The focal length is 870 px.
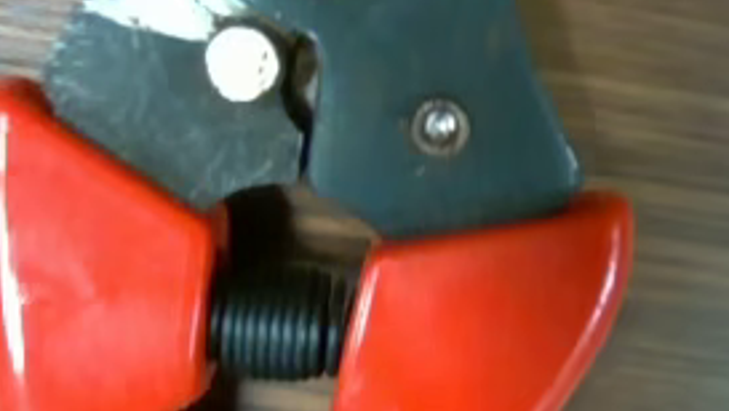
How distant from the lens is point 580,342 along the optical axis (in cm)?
7.1

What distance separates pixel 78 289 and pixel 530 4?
44 mm

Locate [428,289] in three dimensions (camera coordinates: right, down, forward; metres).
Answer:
(0.005, 0.007, 0.070)

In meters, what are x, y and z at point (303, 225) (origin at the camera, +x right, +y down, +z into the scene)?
(-0.005, 0.002, 0.079)

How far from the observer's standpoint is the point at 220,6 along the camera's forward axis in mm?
68

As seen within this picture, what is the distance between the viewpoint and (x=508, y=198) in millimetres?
70

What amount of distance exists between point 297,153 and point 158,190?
11 mm

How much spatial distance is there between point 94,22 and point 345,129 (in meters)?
0.02

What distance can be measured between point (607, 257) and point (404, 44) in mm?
24

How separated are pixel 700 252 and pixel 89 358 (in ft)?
0.18

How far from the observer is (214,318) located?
0.239 ft

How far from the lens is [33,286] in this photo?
70 mm

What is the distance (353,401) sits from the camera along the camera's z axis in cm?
7.2

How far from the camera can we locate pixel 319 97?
6.9 centimetres

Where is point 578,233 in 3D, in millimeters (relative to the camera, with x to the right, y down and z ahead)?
(17, 2, 70)

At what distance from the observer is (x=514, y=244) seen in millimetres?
70

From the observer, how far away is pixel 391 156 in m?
0.07
